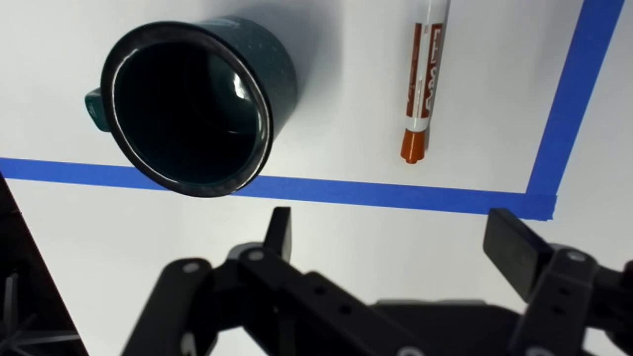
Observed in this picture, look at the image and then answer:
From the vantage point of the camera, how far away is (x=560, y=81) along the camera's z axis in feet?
0.821

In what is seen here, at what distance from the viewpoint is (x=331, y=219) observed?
338 mm

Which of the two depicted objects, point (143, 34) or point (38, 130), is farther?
point (38, 130)

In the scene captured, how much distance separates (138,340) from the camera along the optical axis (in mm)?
81

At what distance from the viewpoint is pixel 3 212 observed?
142.7 cm

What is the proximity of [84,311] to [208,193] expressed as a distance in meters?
0.353

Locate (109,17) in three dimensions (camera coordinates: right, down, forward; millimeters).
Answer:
(-159, -123, 275)

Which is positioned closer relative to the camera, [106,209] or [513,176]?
[513,176]

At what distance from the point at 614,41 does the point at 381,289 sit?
27.2 cm

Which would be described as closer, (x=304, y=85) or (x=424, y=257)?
(x=304, y=85)

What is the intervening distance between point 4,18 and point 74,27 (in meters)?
0.058

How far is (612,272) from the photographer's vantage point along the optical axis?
0.380ft

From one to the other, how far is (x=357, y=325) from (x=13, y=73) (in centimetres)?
37.5

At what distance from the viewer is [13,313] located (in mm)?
1550

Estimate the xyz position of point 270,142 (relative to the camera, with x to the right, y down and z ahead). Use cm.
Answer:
(-2.9, -2.2, 21.2)

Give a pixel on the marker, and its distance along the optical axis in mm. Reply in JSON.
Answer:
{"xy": [423, 78], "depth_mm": 256}

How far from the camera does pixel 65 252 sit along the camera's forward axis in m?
0.407

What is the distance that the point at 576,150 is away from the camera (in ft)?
0.888
